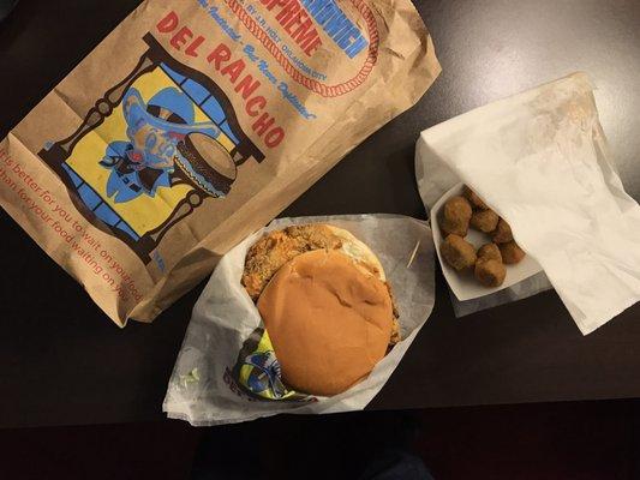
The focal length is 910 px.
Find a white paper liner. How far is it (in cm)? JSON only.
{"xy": [243, 318], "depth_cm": 71.4}
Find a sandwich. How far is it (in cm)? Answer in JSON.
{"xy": [322, 306], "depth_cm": 71.0}
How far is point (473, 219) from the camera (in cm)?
76.7
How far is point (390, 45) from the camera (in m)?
0.717
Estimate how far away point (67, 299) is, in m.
0.761
